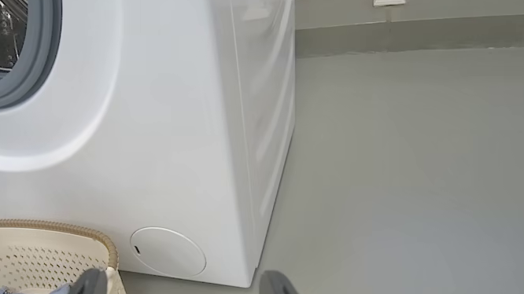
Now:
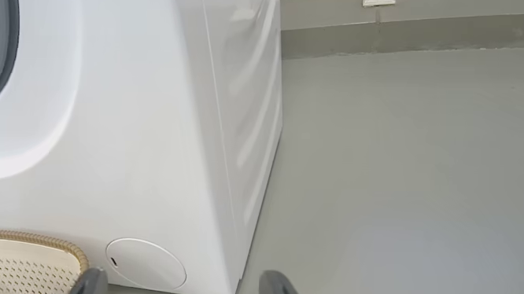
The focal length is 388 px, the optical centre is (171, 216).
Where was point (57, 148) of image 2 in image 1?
[90, 142]
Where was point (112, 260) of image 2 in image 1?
[136, 248]
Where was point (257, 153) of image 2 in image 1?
[273, 148]
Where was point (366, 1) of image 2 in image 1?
[376, 0]
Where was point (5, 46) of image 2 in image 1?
[47, 43]
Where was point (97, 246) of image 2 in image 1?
[123, 234]
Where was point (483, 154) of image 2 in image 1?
[491, 150]
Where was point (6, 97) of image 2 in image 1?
[44, 94]
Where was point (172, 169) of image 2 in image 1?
[199, 160]
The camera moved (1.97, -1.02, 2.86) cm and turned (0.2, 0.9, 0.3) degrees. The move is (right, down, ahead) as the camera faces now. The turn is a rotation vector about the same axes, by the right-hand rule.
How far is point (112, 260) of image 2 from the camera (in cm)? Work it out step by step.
Same point in image 1: (136, 248)
Lens distortion: small
Corrected for the turn = (136, 248) rotated by (-0.2, -0.9, -0.3) degrees = (130, 250)
Disparity in x = 130 - 112 = 18 px
Pixels from centre = 130 - 171 = -41 px
Depth = (focal length · move right - pixels from centre · move ahead) / disparity = (388 · 1.97 - (-41) · 2.86) / 18 = (764.36 - (-117.26)) / 18 = 881.62 / 18 = 49.0 cm
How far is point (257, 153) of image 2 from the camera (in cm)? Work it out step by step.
Same point in image 1: (273, 148)
Lens distortion: small
Corrected for the turn = (273, 148) rotated by (-0.2, -0.9, -0.3) degrees = (266, 149)
Disparity in x = 266 - 257 = 9 px, too small to triangulate
Depth ≈ 53.1 cm
